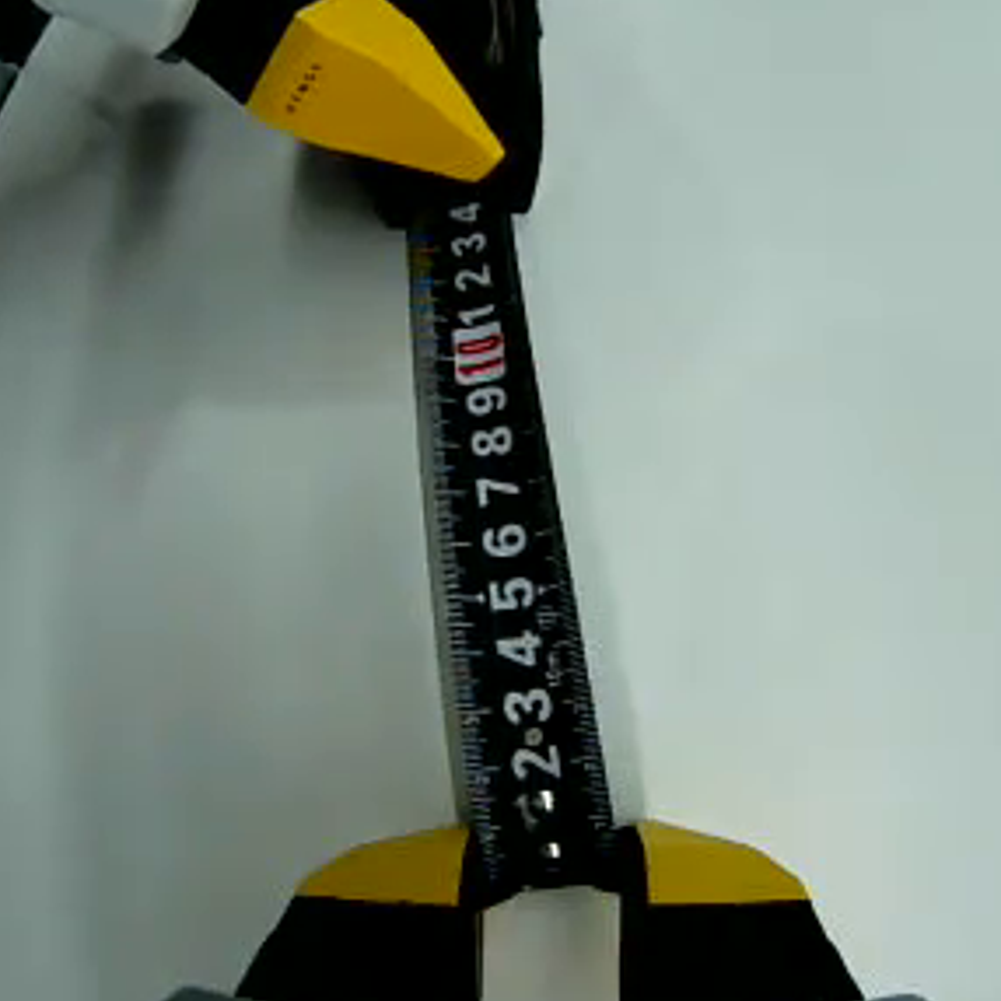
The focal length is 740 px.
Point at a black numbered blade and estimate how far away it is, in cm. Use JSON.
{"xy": [519, 691], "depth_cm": 11.5}
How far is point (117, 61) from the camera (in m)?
0.229
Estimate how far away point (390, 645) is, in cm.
13.9
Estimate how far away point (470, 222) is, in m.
0.161
